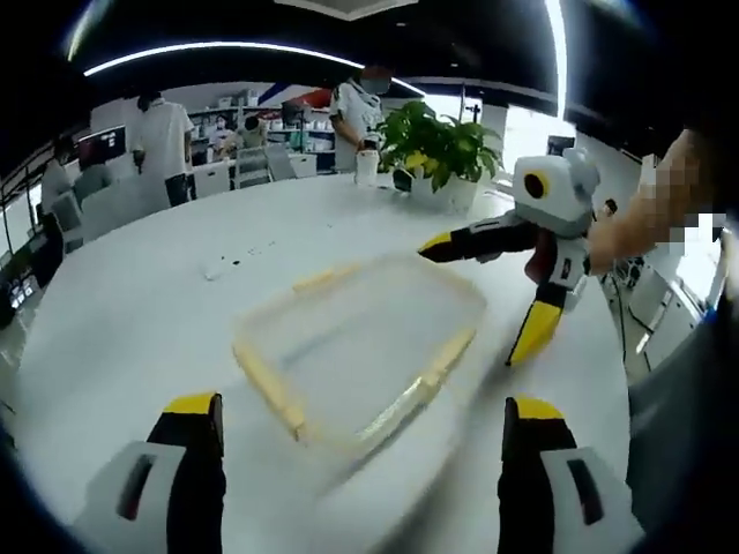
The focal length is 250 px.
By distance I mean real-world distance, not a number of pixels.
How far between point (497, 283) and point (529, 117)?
586.0 cm

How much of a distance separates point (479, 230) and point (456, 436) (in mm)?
194

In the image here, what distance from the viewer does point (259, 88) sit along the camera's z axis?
367.7 centimetres

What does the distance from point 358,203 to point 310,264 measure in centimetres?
37.0

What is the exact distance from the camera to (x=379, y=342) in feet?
0.77

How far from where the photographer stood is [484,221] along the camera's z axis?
235mm

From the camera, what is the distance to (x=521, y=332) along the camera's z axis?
0.13 metres

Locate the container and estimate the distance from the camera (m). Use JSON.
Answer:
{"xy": [357, 345], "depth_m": 0.229}

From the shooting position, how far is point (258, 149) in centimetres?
232.0

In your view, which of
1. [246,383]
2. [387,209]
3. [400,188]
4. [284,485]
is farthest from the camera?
[400,188]

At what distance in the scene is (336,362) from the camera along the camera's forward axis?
0.21 m

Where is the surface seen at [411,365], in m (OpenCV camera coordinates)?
(0.042, 0.073, 0.213)

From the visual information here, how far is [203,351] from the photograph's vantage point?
19.4 cm

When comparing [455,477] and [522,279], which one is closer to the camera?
[455,477]

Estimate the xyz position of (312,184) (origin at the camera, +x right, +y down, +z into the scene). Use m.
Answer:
(-0.208, -0.396, 0.881)

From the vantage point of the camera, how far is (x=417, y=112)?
564 mm

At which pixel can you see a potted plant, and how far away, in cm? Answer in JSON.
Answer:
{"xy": [438, 143], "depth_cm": 54.3}

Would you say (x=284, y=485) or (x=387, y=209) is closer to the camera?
(x=284, y=485)

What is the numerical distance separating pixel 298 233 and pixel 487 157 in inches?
21.93
